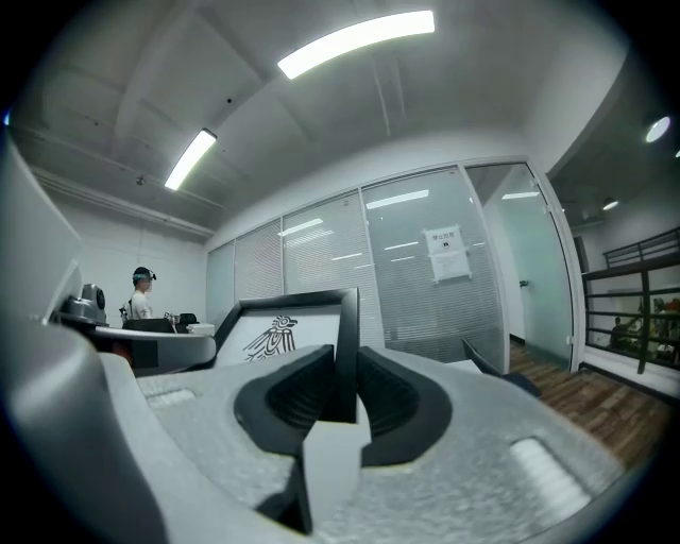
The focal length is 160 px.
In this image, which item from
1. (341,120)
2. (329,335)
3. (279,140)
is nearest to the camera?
(329,335)

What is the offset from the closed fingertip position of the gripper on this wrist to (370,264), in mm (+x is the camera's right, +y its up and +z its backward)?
(283, 91, -1484)

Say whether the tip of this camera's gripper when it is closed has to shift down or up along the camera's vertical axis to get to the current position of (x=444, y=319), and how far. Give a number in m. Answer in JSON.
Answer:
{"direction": "down", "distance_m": 0.408}

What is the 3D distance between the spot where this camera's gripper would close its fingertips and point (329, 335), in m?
0.03

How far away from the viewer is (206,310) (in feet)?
8.86

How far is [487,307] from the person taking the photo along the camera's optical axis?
113.8 centimetres

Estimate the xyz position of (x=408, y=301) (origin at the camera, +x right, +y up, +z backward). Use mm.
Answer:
(607, -308, -1410)

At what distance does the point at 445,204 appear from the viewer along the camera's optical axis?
138.3cm

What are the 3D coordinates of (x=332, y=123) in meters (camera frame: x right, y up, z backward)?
(-0.159, 2.167, -1.946)

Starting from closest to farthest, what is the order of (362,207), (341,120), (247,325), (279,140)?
(247,325), (362,207), (341,120), (279,140)

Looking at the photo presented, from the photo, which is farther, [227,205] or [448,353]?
[227,205]

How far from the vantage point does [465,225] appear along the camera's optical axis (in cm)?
129.0

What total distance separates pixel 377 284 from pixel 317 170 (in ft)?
5.69

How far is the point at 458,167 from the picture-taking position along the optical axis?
4.437ft

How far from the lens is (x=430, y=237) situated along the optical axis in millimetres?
1404

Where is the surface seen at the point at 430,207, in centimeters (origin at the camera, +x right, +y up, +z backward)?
(87.7, 59.9, -143.5)

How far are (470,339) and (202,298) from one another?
4340 millimetres

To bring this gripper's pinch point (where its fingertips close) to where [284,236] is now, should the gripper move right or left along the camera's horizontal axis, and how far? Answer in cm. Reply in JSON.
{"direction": "left", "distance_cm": 77.4}

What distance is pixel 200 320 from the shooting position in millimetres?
2552

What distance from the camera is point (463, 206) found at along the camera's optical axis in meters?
1.31

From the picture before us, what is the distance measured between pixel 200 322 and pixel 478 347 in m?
4.35

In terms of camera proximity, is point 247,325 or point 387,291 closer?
point 247,325

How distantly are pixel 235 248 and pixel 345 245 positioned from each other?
80.74 inches

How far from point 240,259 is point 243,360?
2767 millimetres

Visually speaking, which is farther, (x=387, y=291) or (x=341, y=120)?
(x=341, y=120)

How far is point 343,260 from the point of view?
1.70 meters

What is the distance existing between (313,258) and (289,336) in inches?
68.22
